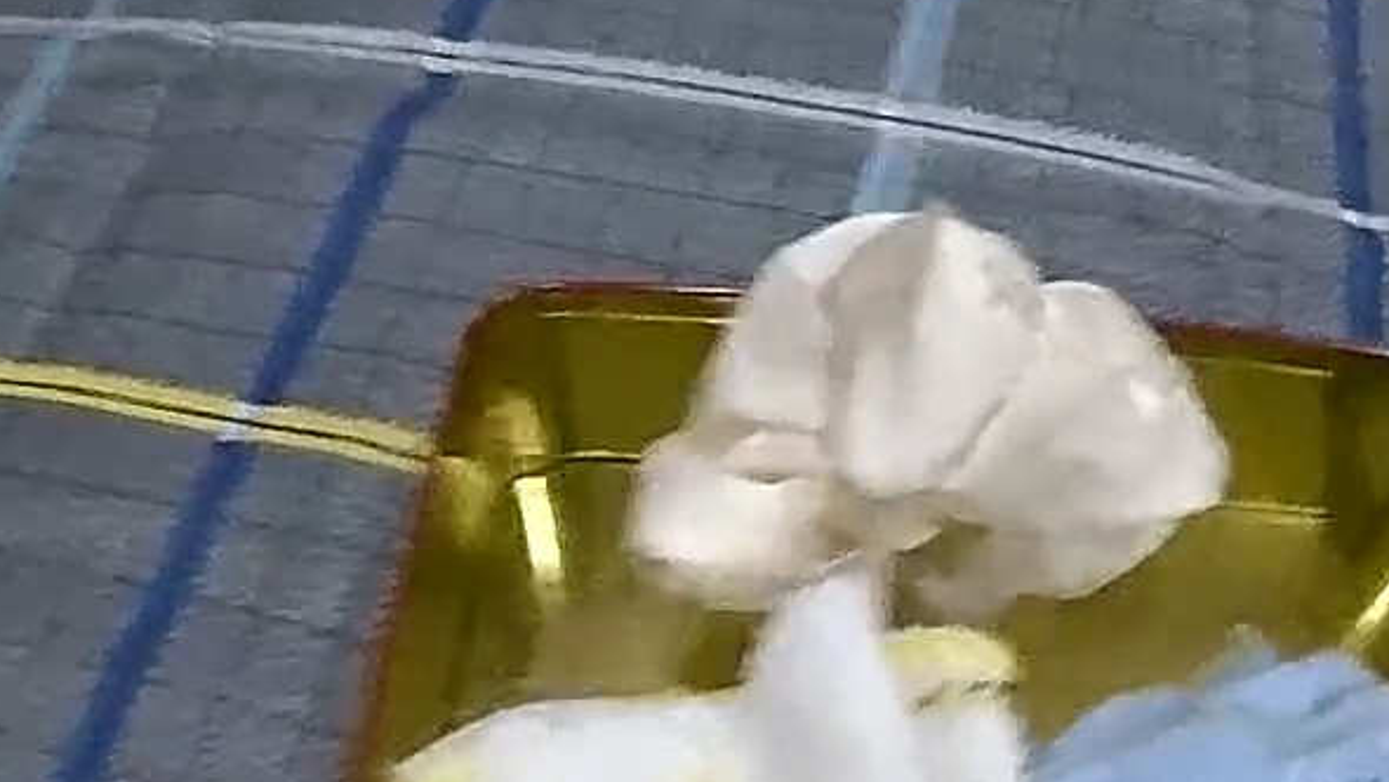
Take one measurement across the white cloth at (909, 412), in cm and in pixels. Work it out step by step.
Real span ≈ 7.1 cm
Opposite edges: (694, 405), (1209, 422)
Span in the image = sqrt((1209 - 694)^2 + (422 - 405)^2) = 515 px
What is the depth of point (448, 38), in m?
0.321
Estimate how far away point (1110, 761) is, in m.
0.161
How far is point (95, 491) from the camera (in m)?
0.263
